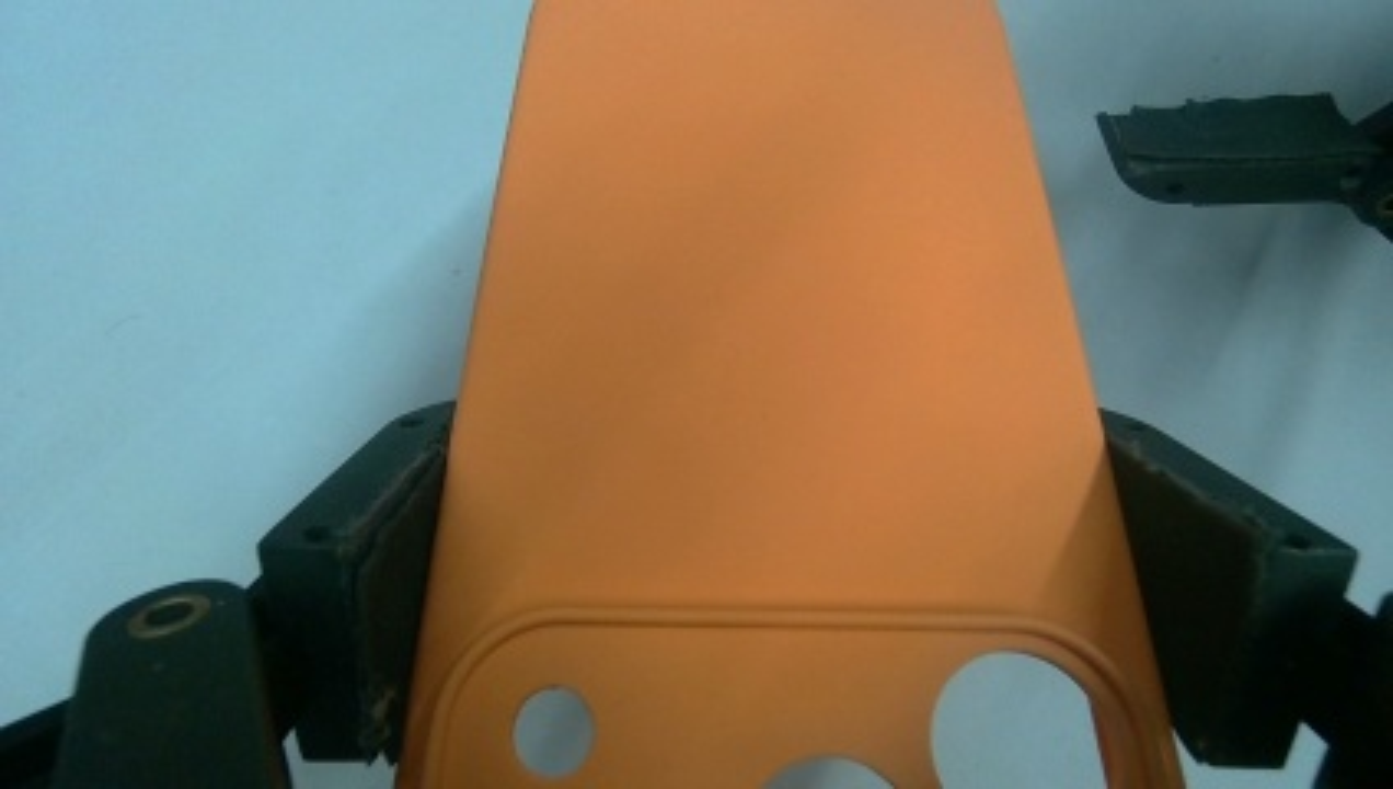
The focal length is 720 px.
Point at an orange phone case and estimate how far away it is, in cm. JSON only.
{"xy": [780, 501], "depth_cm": 7.0}
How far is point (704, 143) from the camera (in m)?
0.090
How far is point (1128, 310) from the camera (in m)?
0.174
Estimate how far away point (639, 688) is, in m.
0.062
